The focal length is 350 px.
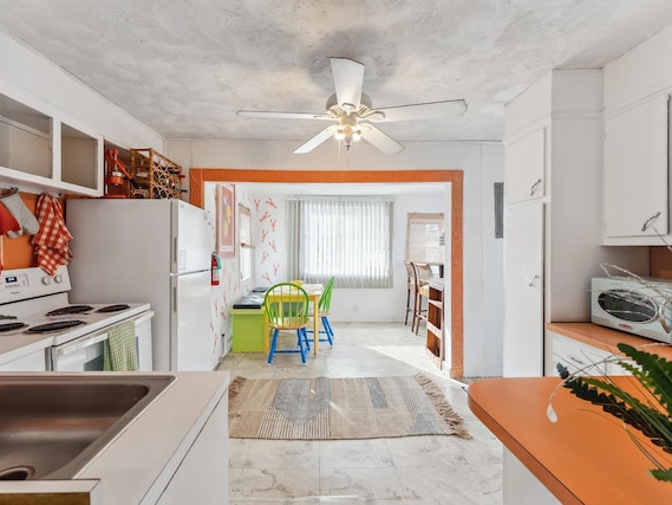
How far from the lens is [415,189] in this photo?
215 inches

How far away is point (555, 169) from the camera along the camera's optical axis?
6.89 ft

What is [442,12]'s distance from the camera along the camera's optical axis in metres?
1.56

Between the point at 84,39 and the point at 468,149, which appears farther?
the point at 468,149

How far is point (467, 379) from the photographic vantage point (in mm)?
3318

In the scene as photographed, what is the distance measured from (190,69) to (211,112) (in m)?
0.64

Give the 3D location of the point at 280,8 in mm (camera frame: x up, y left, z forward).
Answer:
(1060, 244, 1522)

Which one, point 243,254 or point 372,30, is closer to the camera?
point 372,30

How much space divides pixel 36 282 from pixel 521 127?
10.4 feet

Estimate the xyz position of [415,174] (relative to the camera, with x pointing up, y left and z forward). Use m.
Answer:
(0.75, -0.75, 3.38)

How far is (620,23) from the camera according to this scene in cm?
167

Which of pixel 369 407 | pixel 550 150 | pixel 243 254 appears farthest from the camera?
pixel 243 254

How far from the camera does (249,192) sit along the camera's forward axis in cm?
544

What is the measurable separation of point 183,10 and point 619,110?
90.4 inches

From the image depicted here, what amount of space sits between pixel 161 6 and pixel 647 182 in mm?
2454

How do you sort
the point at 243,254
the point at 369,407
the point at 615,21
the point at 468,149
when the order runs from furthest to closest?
the point at 243,254, the point at 468,149, the point at 369,407, the point at 615,21

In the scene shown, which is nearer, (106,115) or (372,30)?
(372,30)

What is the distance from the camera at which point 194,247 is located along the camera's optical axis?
2669mm

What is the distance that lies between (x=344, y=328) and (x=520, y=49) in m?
4.31

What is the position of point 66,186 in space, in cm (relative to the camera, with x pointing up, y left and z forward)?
(38, 157, 200)

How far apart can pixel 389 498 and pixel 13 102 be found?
2728 mm

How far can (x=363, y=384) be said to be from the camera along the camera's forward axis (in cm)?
318

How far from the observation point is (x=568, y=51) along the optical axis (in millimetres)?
1898
